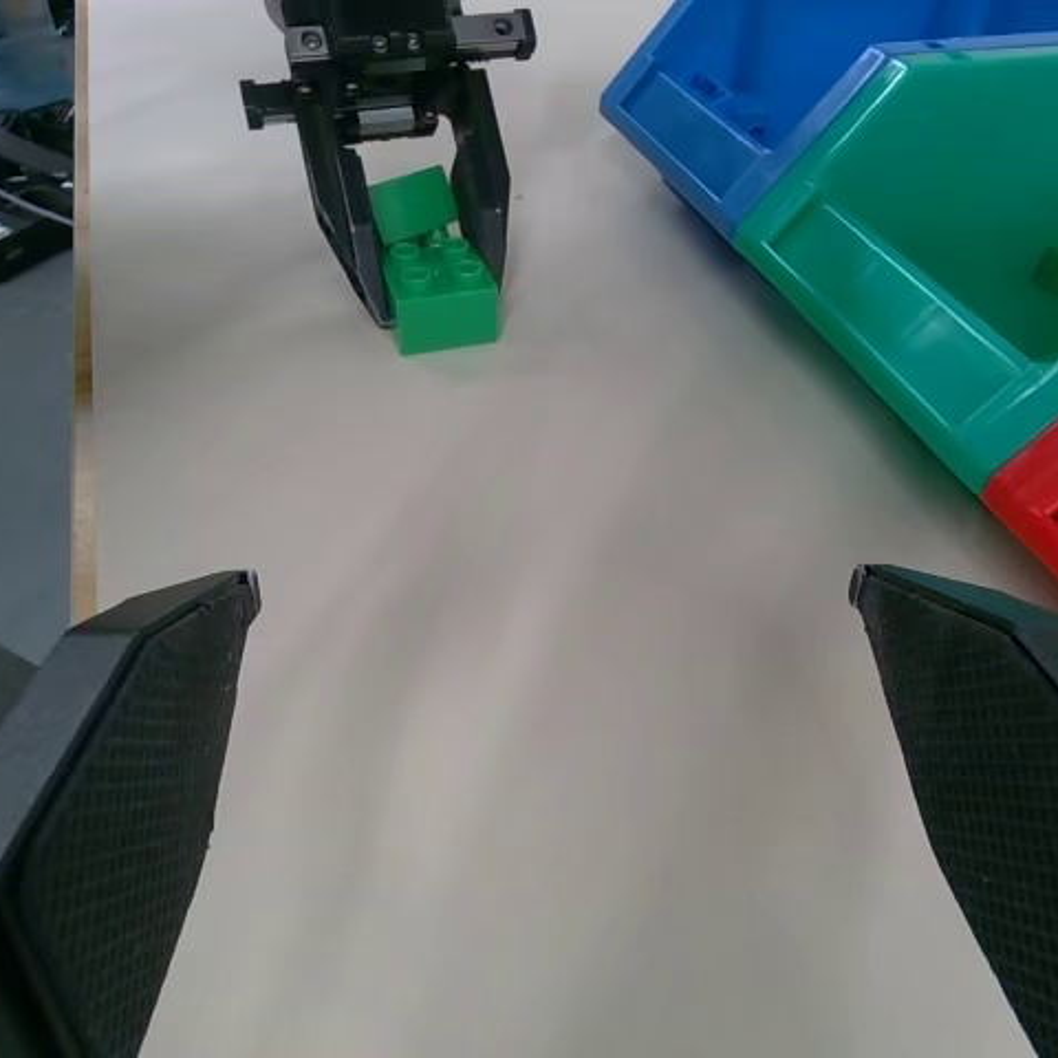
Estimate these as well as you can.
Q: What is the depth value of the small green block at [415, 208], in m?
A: about 0.275 m
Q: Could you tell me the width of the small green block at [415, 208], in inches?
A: about 1.0 in
